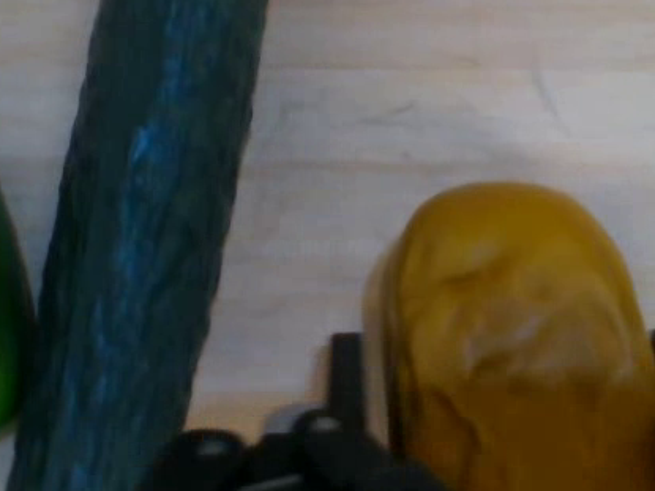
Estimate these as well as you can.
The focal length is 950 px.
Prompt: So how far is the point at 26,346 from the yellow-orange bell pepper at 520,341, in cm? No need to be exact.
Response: Approx. 11 cm

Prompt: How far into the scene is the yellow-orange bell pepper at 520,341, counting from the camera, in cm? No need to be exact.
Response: Approx. 17 cm

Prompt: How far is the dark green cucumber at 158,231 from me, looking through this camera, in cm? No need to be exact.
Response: Approx. 20 cm

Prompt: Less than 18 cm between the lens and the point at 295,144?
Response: No

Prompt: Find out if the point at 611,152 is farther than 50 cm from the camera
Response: No

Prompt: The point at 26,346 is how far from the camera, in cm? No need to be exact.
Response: Approx. 22 cm

